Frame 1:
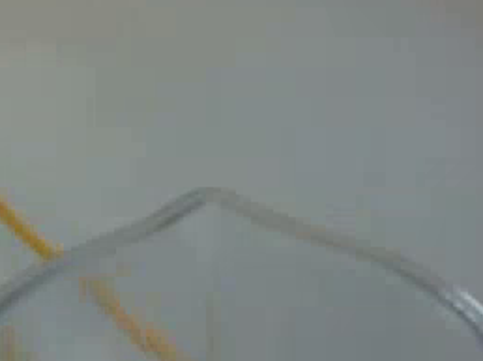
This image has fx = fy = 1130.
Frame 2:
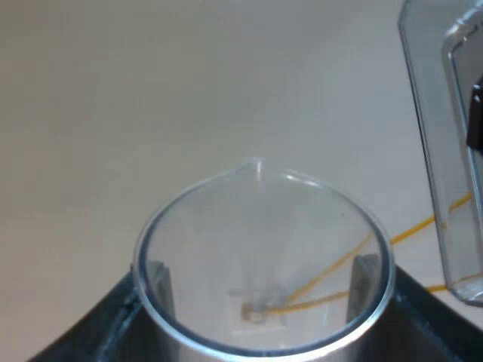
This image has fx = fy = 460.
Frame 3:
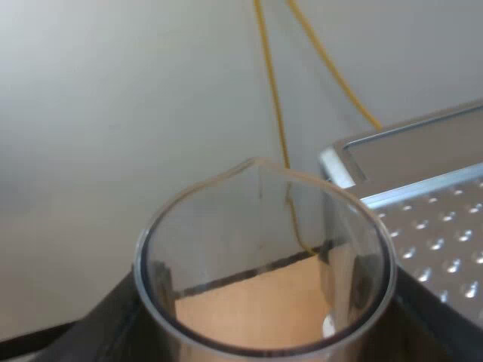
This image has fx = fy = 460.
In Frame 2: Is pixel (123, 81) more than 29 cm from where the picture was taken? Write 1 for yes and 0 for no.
1
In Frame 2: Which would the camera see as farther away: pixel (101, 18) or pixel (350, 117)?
The more distant is pixel (350, 117).
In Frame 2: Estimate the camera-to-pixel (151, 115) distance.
62.9 cm or so.
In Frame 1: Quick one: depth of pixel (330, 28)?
The camera is 108.1 cm from pixel (330, 28).
